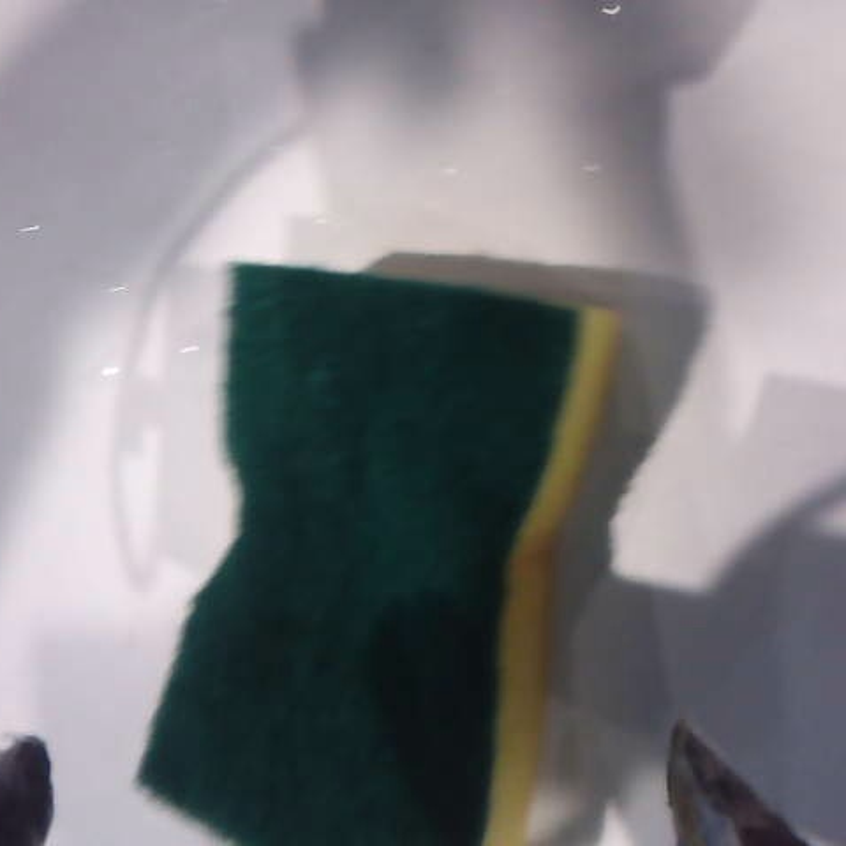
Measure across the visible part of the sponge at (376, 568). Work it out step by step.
Real span ≈ 5.9 cm
Opposite edges: (236, 542), (549, 601)
Span in pixels = √((549 − 236)² + (601 − 542)²) = 319 px
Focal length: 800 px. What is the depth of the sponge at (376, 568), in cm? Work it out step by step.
Distance = focal length × real span / span in pixels = 800 × 5.9 / 319 = 14.8 cm
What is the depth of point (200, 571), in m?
0.192
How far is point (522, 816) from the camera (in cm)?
14.5
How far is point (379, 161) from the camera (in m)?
0.166
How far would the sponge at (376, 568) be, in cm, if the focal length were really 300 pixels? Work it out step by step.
Distance = focal length × real span / span in pixels = 300 × 5.9 / 319 = 5.5 cm
